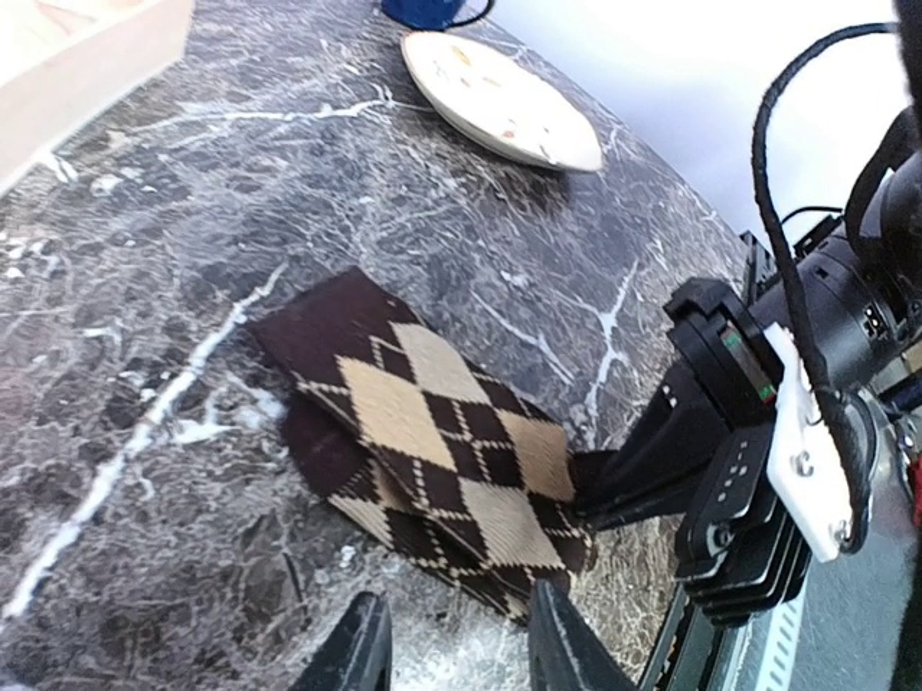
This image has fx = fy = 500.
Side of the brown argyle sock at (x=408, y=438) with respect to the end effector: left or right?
left
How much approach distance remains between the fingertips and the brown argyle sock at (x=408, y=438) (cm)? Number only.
8.8
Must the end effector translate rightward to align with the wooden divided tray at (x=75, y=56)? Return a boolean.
False
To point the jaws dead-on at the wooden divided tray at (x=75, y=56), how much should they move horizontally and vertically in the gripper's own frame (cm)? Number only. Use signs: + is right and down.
(-17.4, -14.4)
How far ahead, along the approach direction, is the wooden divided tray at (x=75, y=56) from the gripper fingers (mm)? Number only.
133
